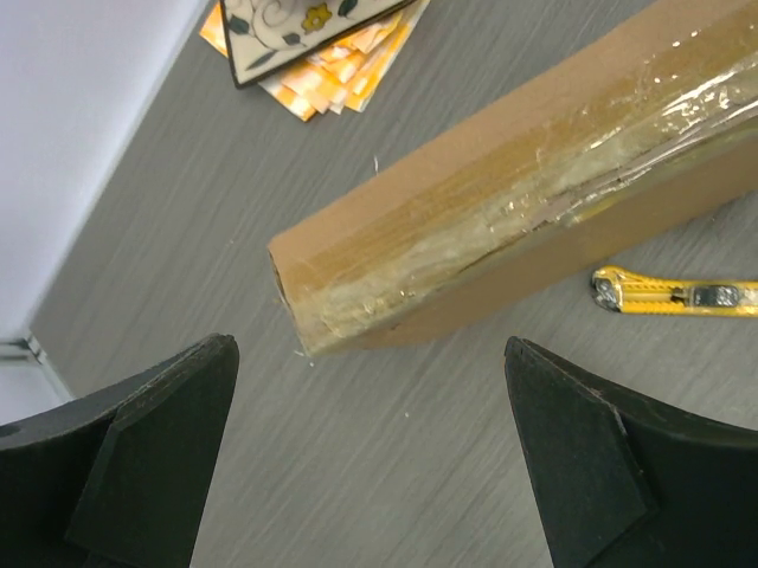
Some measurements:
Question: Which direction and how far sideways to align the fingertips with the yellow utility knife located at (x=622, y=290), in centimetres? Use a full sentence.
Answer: The horizontal offset in the image from the tool tip to the yellow utility knife located at (x=622, y=290) is 17.3 centimetres to the right.

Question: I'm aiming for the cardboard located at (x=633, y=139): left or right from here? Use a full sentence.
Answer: To bring the tool in line with the cardboard located at (x=633, y=139), nudge it right.

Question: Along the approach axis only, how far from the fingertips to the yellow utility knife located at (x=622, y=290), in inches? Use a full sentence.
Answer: The remaining forward travel before the fingers are even with the yellow utility knife located at (x=622, y=290) is 4.8 inches.

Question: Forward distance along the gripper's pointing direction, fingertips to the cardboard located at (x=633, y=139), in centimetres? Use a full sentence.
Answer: Only counting the approach direction, the cardboard located at (x=633, y=139) is forward of the fingertip plane by 6.9 centimetres.

